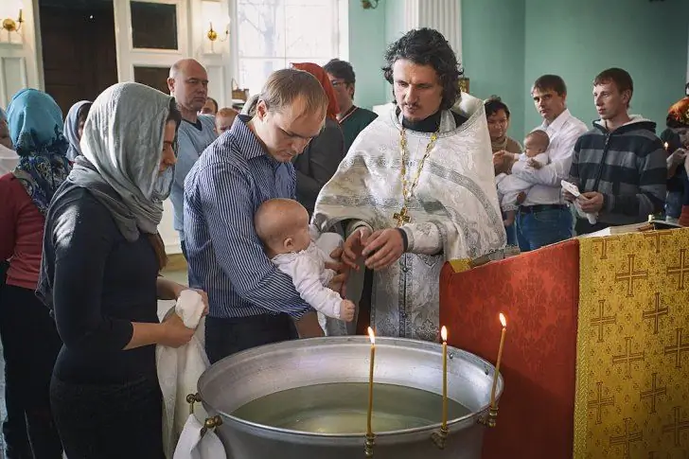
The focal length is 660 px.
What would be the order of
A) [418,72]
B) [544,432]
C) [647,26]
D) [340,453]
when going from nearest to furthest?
[340,453] < [544,432] < [418,72] < [647,26]

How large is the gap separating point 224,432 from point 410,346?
18.2 inches

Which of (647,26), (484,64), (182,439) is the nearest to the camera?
(182,439)

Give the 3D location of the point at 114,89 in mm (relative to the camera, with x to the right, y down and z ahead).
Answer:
(-501, -306, 1430)

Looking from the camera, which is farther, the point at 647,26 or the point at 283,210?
the point at 647,26

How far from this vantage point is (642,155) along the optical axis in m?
3.14

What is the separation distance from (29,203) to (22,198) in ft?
0.10

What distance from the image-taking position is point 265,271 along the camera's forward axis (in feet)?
4.99

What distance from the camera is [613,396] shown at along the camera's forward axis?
4.98ft

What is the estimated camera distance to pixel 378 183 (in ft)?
7.05

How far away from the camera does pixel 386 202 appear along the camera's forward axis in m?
2.12

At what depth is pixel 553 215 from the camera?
394 cm

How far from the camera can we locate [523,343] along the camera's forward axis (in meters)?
1.50

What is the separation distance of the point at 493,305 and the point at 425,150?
69cm

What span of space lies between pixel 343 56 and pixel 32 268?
6.75 meters

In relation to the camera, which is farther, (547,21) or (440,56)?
(547,21)

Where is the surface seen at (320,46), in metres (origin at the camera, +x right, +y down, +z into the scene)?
(-0.32, -2.40, 8.62)

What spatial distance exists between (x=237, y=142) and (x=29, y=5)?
5.15m

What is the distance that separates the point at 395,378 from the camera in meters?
1.38

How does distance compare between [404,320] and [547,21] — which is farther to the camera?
[547,21]

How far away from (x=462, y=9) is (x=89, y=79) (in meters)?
4.72

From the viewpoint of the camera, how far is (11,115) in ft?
8.44

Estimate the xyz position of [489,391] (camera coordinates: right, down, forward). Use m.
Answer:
(0.27, 0.30, 1.22)
